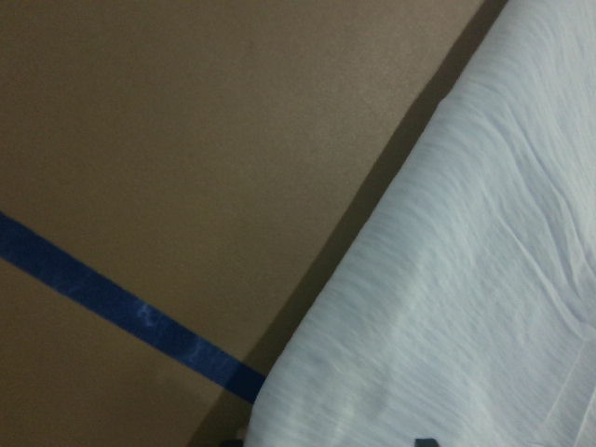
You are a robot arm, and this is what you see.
The surface at (337,159) and the surface at (575,150): distance?
(A) 30.2 cm
(B) 20.3 cm
(C) 9.2 cm
(D) 13.7 cm
D

distance camera the surface at (337,159)
(A) 11.5 cm
(B) 22.7 cm
(C) 16.2 cm
(D) 32.0 cm
C

If you measured from the camera, would the surface at (32,20) or the surface at (575,150) be closer?
(A) the surface at (575,150)
(B) the surface at (32,20)
B

